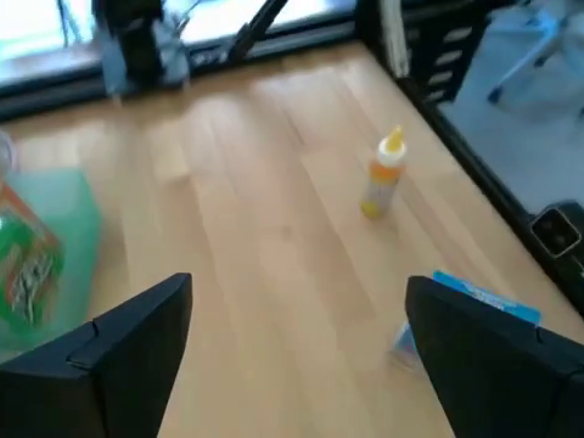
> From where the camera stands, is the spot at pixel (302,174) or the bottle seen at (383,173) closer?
The bottle seen at (383,173) is the nearer one.
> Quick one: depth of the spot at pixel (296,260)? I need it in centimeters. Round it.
Depth: 43 cm.
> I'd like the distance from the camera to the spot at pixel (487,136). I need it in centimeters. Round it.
Approximately 172 cm.
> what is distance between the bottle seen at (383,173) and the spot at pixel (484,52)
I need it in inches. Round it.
About 79 in, straight-line.
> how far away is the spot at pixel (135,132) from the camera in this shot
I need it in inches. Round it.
Approximately 21 in.
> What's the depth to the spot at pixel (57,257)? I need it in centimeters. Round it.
36 cm from the camera.
